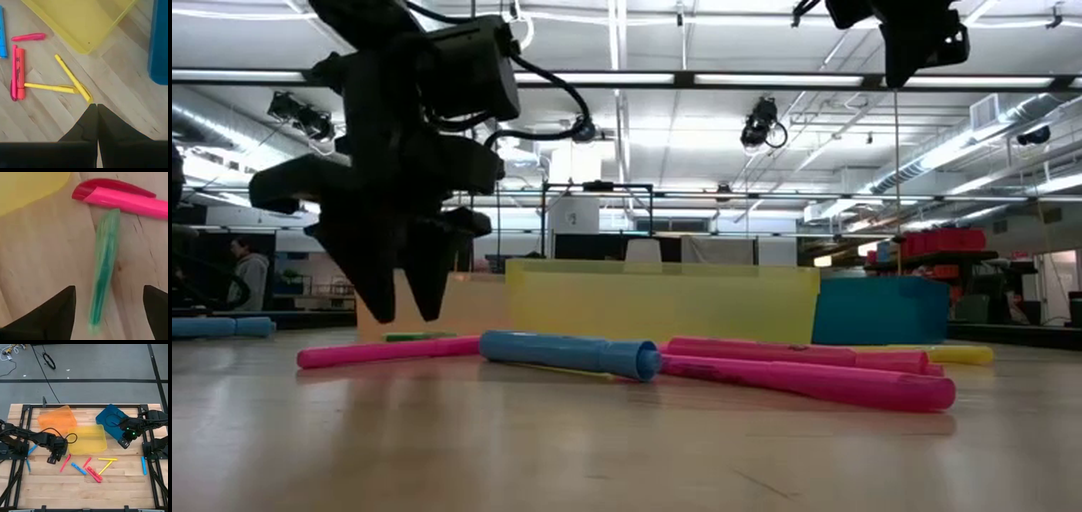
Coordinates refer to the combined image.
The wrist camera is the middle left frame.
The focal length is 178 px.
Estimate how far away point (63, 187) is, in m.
0.12
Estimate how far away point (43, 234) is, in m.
0.12
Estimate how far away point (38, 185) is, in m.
0.12
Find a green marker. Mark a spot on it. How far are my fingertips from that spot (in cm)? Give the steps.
Where the fingertips would meet: pixel (111, 294), depth ≈ 11.0 cm
Green marker: pixel (103, 267), depth ≈ 12.0 cm
Ahead = object depth - fingertip depth = 12.0 - 11.0 = 1.0 cm
Right of the fingertips ≈ -0.4 cm
Down from the fingertips ≈ -1.6 cm
Straight-line distance = √(ahead² + right² + down²) = √(1.0² + (-0.4)² + (-1.6)²) = 1.9 cm
